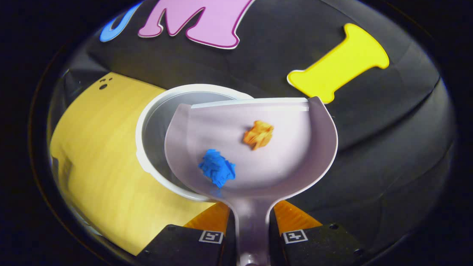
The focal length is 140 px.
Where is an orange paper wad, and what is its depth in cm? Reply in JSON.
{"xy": [258, 135], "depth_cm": 17.4}
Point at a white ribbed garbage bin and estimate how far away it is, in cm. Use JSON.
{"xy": [150, 130], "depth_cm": 17.9}
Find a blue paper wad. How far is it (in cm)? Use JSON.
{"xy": [217, 168], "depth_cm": 15.7}
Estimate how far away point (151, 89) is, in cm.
41.9
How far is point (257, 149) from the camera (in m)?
0.176
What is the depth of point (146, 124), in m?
0.166
